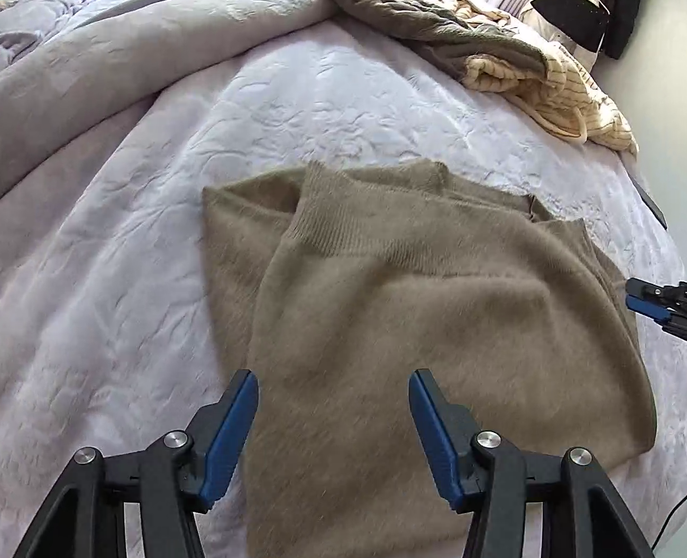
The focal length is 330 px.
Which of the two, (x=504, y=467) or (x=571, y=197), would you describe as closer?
(x=504, y=467)

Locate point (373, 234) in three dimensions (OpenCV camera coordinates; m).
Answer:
(0.021, -0.031, 0.227)

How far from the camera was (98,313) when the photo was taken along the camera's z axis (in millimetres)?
162

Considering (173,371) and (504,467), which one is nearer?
(504,467)

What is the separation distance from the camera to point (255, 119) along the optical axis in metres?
0.263

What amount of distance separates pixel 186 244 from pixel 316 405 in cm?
13.3

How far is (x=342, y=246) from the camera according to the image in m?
0.216

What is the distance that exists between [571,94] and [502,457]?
0.664m

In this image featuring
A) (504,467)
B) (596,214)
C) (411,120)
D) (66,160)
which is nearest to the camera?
(504,467)

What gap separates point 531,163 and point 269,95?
32.3cm

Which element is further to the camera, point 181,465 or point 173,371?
point 173,371

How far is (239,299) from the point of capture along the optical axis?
0.610 ft

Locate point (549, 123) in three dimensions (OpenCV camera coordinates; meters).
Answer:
(0.361, -0.275, 0.443)

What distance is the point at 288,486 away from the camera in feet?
0.499

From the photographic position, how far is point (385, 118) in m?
0.313

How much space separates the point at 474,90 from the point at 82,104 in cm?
50.3

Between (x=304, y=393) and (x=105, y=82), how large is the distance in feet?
1.006

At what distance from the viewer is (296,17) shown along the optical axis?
35.3 cm

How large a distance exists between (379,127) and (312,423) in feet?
0.890

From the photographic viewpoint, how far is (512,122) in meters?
0.379

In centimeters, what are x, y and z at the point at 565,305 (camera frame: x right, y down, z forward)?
(21.3, 2.3, 26.1)

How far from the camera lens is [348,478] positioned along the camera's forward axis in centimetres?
16.4

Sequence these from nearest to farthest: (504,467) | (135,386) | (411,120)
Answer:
(504,467) → (135,386) → (411,120)
